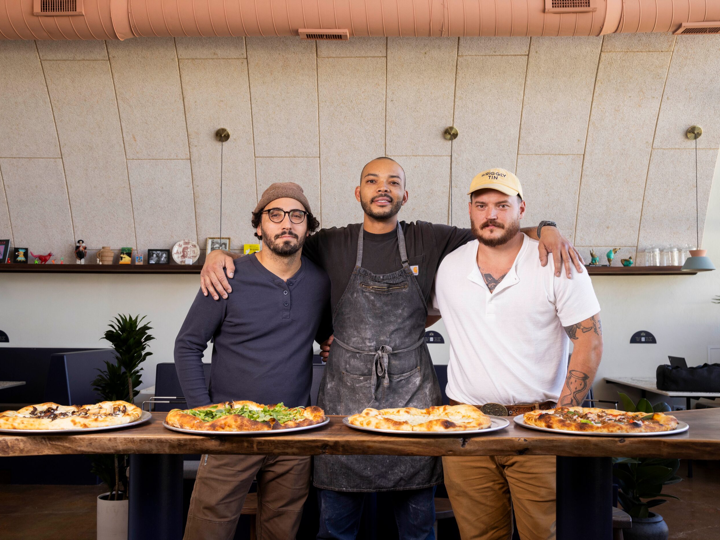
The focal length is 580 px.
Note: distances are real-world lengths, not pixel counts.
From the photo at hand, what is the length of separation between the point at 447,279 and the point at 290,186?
70cm

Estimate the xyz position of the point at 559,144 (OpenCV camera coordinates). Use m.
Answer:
(1.88, -1.18, 5.46)

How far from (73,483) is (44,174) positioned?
2.96 m

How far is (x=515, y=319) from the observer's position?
6.37ft

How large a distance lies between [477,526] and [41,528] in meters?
3.17

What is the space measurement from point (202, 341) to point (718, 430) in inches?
62.9

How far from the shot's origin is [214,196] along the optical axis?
5.71 m

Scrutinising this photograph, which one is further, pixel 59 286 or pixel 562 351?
pixel 59 286

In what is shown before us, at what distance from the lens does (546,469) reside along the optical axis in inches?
70.8

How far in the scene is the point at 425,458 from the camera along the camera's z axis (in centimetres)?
215

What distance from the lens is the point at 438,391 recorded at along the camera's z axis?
7.39 feet

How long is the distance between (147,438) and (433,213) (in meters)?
4.75

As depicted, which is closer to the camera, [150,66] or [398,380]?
[398,380]

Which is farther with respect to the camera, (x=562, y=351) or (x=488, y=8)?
(x=488, y=8)

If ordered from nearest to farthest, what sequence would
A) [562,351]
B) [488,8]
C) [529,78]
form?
[562,351] → [488,8] → [529,78]

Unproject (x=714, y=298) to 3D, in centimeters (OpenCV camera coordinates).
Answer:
(365, 29, 600)

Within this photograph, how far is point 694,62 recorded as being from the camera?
17.0ft

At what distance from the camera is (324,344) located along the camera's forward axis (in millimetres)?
2410

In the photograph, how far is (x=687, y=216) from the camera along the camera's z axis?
228 inches

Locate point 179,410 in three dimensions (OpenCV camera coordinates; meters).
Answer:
(-0.46, 0.36, 1.47)

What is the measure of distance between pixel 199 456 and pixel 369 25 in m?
3.29

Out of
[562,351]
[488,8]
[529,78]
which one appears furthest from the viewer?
[529,78]

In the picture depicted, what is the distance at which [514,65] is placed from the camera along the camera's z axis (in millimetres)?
5175
